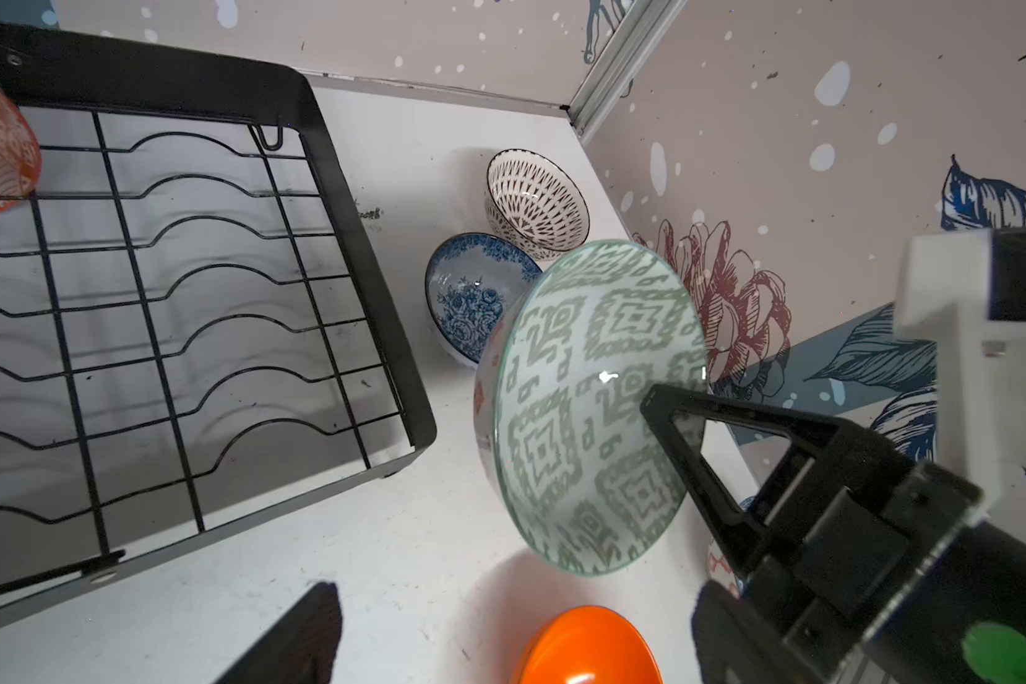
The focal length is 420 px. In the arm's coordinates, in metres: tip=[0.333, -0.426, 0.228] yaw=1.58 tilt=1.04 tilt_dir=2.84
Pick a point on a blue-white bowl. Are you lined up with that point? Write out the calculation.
Blue-white bowl: pixel (481, 272)
Where the gripper would land if lowered vertically: (349, 606)
Gap right in the picture ~ 0.064 m
Gap up in the picture ~ 0.247 m
Picture right, in the arm's axes = (cos(yaw), sin(yaw)) = (cos(1.58), sin(1.58)) = (-0.009, 1.000)
Picture up, in the arm's axes = (-sin(yaw), cos(yaw)) = (-1.000, -0.009)
Move = gap right * picture right + gap up * picture up = 0.064 * (-0.009, 1.000) + 0.247 * (-1.000, -0.009) = (-0.248, 0.062) m
Goal = tip + move = (0.333, -0.426) + (-0.248, 0.062) = (0.085, -0.364) m
Length of the move = sqrt((-0.248)**2 + 0.062**2) = 0.256 m
Lined up (within 0.02 m)? 0.256 >= 0.02, so no
